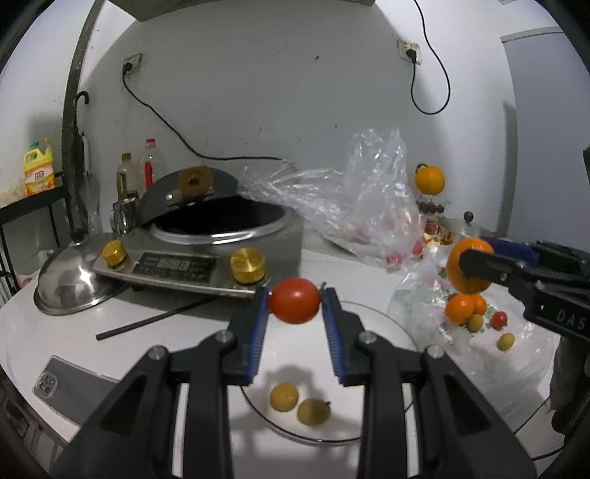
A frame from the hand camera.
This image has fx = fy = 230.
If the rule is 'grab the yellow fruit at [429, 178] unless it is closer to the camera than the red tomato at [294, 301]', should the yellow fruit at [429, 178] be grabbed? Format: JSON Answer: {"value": "yes"}
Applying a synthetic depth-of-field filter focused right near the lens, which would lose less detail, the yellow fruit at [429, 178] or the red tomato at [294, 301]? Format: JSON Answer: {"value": "the red tomato"}
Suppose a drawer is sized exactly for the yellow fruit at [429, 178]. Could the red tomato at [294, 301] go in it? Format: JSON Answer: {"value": "yes"}
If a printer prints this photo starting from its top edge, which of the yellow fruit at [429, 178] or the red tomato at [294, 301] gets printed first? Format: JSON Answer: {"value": "the yellow fruit"}
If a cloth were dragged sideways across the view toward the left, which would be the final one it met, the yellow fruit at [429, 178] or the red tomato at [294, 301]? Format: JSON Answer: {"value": "the red tomato"}
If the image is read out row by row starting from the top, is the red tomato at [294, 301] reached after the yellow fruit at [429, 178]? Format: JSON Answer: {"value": "yes"}
